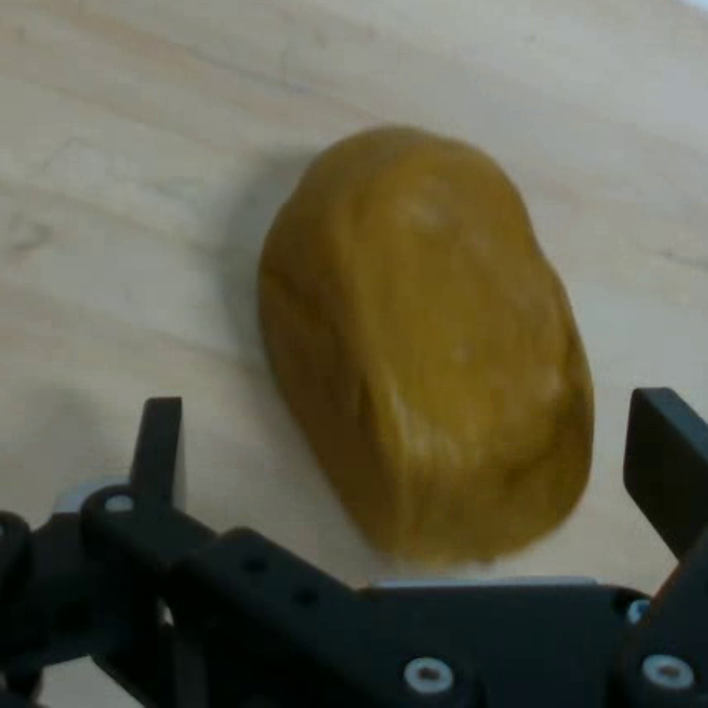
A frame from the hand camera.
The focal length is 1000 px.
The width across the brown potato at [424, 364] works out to 6.3 centimetres.
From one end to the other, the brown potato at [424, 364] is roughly 9.5 centimetres.
